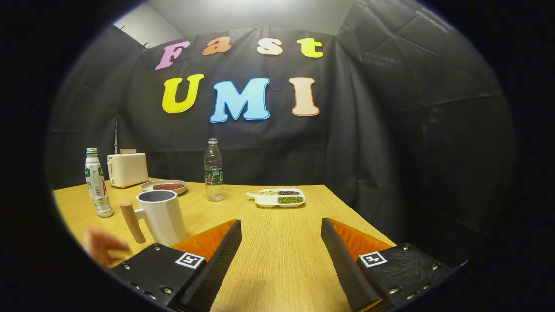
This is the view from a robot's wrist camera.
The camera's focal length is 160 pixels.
Q1. Pick the nearer of the spot at pixel column 335, row 251 and the spot at pixel column 174, row 91.
[A] the spot at pixel column 174, row 91 [B] the spot at pixel column 335, row 251
A1. B

Q2. Is the spot at pixel column 284, row 194 or the spot at pixel column 306, row 99 the nearer one?
[A] the spot at pixel column 306, row 99 [B] the spot at pixel column 284, row 194
A2. B

Q3. What's the z-distance of the spot at pixel column 253, row 87 from the camera?
[A] 861 millimetres [B] 1884 millimetres
A3. A

Q4. Tell me the distance from the viewpoint to the spot at pixel column 304, row 99.
[A] 860 millimetres [B] 395 millimetres
A4. A

Q5. Estimate the distance between the camera and the spot at pixel column 182, row 165.
[A] 843 millimetres [B] 589 millimetres
A5. A

